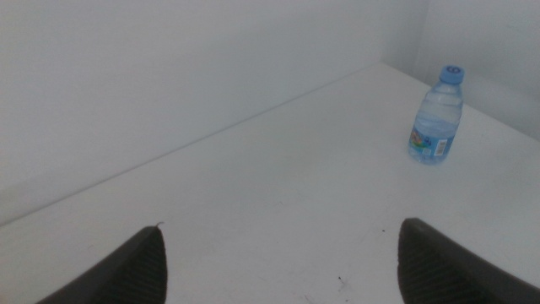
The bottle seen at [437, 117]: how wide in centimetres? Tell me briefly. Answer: Width-wise, the bottle seen at [437, 117] comes in at 6.3 cm.
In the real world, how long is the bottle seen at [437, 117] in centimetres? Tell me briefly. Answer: The longest measurement of the bottle seen at [437, 117] is around 15.8 cm.
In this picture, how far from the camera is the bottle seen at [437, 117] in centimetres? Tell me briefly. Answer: The bottle seen at [437, 117] appears at a camera distance of 57.0 cm.
